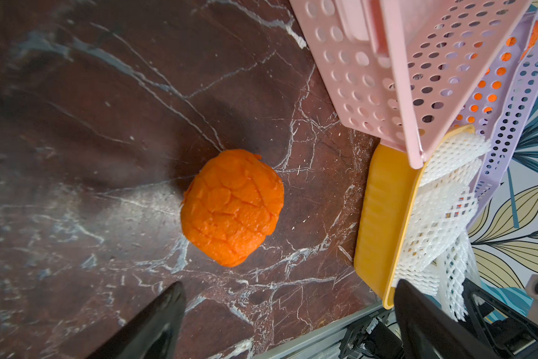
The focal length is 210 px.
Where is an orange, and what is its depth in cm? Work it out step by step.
Position in the image: (234, 195)
Endpoints: (199, 173), (265, 238)
Size in the image = √((265 − 199)² + (238 − 173)²) = 93 px
Real size ≈ 4.8 cm
Depth = focal length × real size / size in the image = 210 × 4.8 / 93 = 10.8 cm
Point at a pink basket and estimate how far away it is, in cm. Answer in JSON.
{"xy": [431, 28], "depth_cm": 22.8}
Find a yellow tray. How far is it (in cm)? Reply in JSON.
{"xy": [394, 180], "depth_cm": 23.1}
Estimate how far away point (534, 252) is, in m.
0.53
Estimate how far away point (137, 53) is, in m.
0.11
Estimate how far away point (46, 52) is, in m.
0.09
